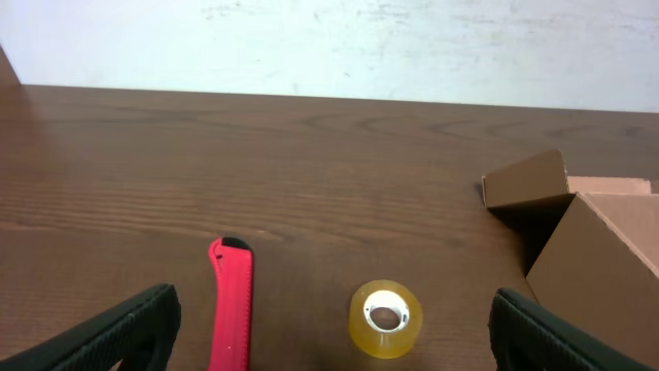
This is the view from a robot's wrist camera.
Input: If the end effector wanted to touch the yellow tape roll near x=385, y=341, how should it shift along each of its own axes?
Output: 3.8 centimeters to the right, 12.9 centimeters down, 9.2 centimeters forward
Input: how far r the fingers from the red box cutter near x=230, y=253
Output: 21.3 centimeters
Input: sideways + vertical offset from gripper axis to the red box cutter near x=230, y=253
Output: 8.8 centimeters to the left, 10.7 centimeters down
